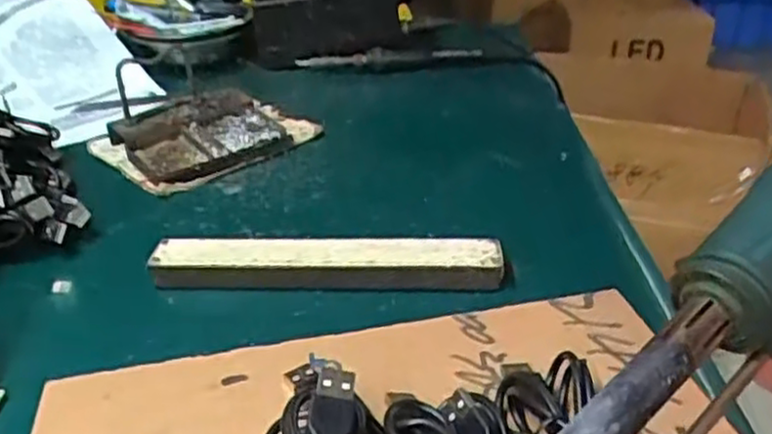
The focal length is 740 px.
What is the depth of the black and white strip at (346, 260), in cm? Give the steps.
Edge pixels: (147, 262), (503, 262)
Real size ≈ 20.4 cm
Apparent size = 503 - 147 = 356 px
Distance = focal length × real size / apparent size = 740 × 20.4 / 356 = 42.4 cm
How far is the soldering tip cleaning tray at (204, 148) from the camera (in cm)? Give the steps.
Edge pixels: (87, 149), (323, 129)
Real size ≈ 18.7 cm
Apparent size = √((323 - 87)² + (149 - 129)²) = 237 px
Distance = focal length × real size / apparent size = 740 × 18.7 / 237 = 58.4 cm
